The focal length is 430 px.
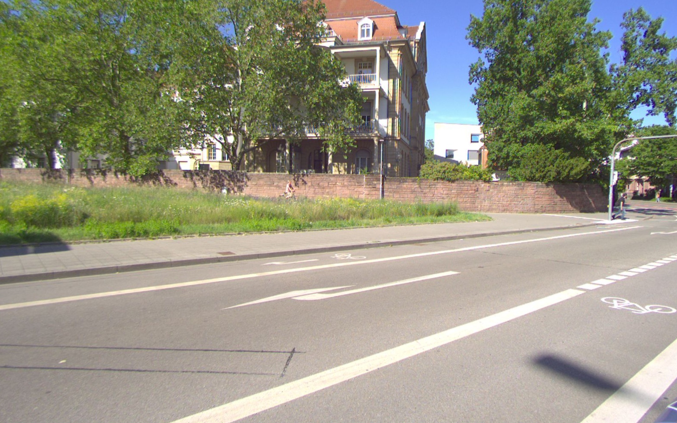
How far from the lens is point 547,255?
1079 centimetres

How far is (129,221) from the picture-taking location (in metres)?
11.2

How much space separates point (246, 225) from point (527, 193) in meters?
24.7

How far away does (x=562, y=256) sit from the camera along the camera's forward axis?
1074 centimetres

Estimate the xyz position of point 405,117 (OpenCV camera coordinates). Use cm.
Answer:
(733, -995, 4657)

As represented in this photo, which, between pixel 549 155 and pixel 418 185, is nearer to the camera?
pixel 418 185

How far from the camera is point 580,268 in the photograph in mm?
8979

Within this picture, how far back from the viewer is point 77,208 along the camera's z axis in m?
11.9

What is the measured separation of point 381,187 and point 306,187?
18.2ft

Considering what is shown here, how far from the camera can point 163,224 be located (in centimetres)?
1174

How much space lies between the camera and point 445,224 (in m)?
17.9

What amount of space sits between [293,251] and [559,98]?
2972cm

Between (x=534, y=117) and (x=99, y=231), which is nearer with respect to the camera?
(x=99, y=231)

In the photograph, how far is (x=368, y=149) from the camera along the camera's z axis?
43.1 meters

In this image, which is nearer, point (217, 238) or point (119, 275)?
point (119, 275)

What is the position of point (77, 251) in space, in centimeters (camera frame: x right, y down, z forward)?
(-553, 81, 907)

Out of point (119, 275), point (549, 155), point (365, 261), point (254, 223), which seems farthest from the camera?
point (549, 155)

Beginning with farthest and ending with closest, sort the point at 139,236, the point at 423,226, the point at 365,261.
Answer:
the point at 423,226 > the point at 139,236 > the point at 365,261

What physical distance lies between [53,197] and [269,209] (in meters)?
6.65

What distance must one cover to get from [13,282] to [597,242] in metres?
15.5

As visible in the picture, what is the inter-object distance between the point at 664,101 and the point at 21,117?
1886 inches

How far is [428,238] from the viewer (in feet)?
46.2

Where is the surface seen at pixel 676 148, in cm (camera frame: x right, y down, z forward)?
(5998, -1078, 7533)
